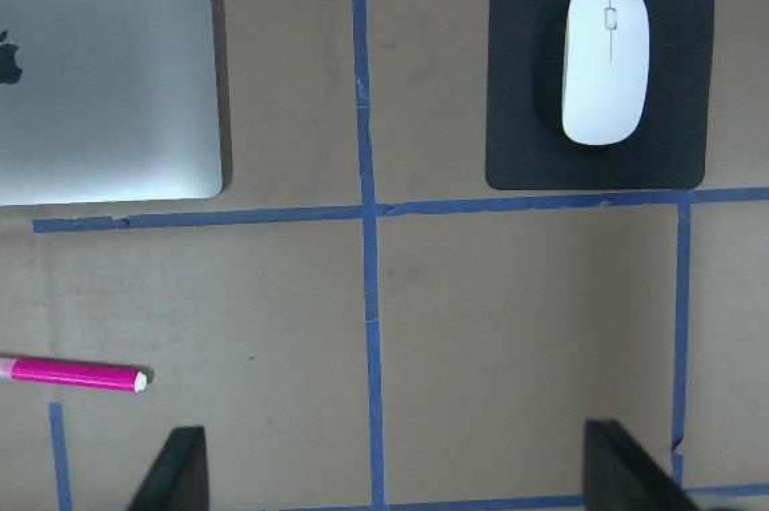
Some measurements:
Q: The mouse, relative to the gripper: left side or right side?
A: Right
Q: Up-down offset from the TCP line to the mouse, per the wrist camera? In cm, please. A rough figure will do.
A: Up: 15 centimetres
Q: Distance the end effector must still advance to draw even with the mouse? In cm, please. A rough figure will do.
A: 29 centimetres
